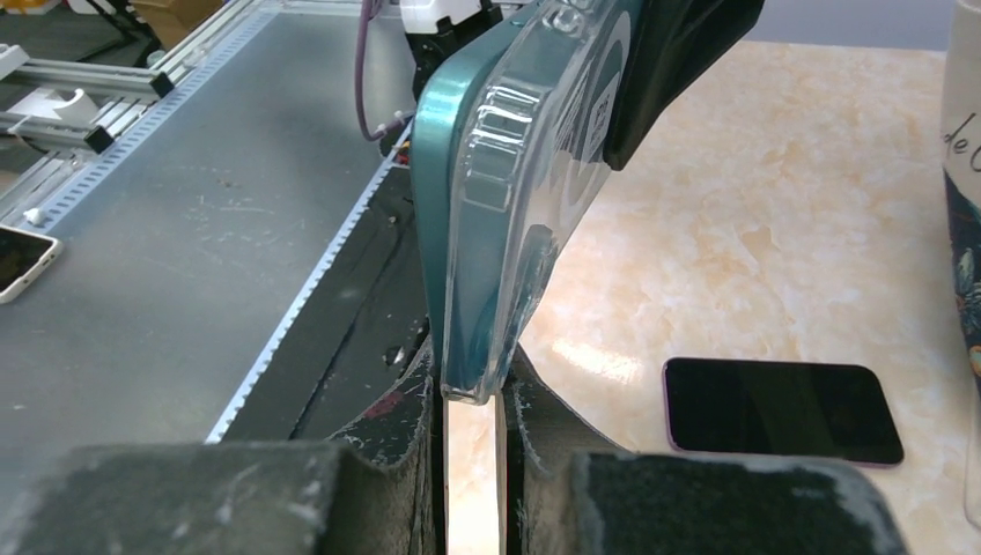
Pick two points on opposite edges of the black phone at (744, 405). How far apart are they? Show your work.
True span ≈ 14.7 cm
Edge pixels: (665, 400), (891, 416)
Span in the image = √((891 − 665)² + (416 − 400)²) = 227 px
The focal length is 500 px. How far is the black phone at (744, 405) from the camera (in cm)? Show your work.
Distance = focal length × true span ÷ span in the image = 500 × 14.7 ÷ 227 = 32.4 cm
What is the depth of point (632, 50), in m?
0.14
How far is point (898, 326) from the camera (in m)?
0.37
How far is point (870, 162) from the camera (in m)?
0.47
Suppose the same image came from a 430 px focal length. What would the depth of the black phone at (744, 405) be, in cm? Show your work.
Distance = focal length × true span ÷ span in the image = 430 × 14.7 ÷ 227 = 27.8 cm
